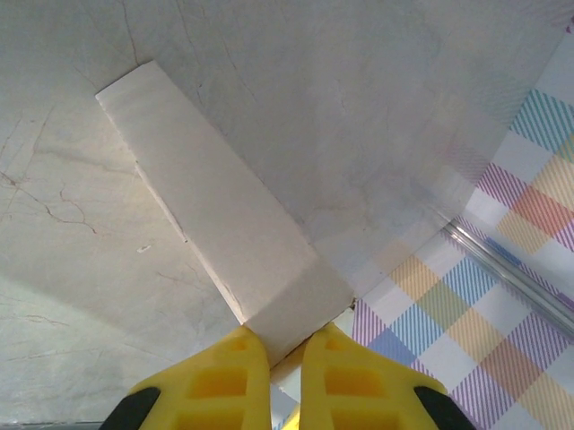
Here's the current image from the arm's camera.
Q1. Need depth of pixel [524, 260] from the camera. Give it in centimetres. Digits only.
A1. 76.6

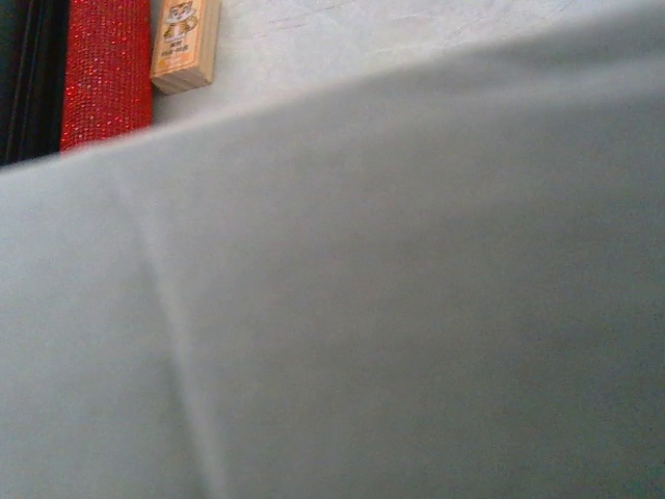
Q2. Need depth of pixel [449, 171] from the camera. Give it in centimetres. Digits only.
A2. 16.9

